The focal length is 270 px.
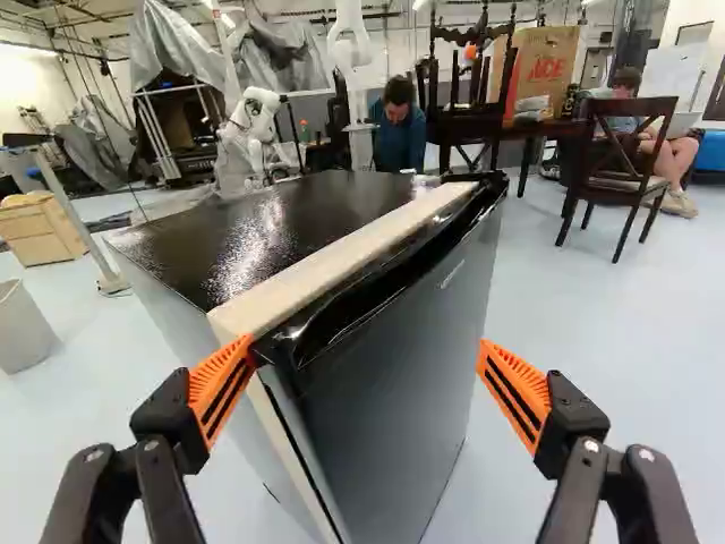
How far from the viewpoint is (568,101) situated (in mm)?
2121

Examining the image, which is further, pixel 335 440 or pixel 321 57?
pixel 321 57

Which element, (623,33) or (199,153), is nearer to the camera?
(623,33)

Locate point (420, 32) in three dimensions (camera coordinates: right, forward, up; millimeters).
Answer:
(1023, 5781, 5497)

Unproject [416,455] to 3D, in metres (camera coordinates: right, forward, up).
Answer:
(0.068, 0.433, -0.274)

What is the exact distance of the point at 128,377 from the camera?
1.23m

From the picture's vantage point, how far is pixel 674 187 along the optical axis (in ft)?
7.25

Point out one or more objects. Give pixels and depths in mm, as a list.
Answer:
- door (397, 421): 327 mm

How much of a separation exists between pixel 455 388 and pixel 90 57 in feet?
28.77

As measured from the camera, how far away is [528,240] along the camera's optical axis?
6.737 feet

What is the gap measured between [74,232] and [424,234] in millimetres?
3661

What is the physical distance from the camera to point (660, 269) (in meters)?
1.59

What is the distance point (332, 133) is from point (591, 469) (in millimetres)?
2915

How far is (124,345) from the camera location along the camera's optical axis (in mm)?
1431

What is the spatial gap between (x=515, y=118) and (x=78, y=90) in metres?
8.00

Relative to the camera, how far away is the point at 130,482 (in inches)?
3.96

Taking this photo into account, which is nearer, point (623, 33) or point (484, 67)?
point (484, 67)

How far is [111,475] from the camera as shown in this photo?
0.307ft
